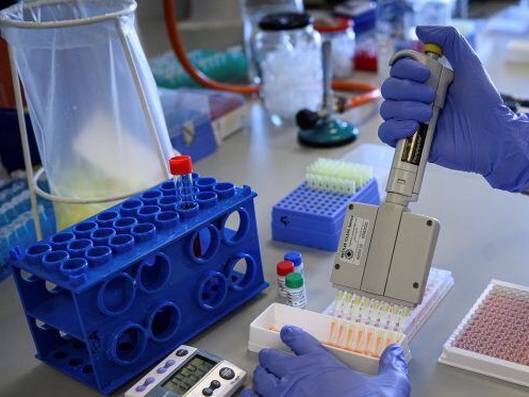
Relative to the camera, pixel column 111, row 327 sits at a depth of twenty-eight inches.
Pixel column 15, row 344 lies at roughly thirty-one inches from the camera.
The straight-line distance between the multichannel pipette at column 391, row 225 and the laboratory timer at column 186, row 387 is eight inches.
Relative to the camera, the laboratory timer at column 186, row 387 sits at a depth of twenty-eight inches.
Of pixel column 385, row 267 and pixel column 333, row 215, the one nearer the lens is pixel column 385, row 267.
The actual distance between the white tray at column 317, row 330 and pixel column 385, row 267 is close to three inches.
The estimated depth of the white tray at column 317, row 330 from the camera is thirty inches.
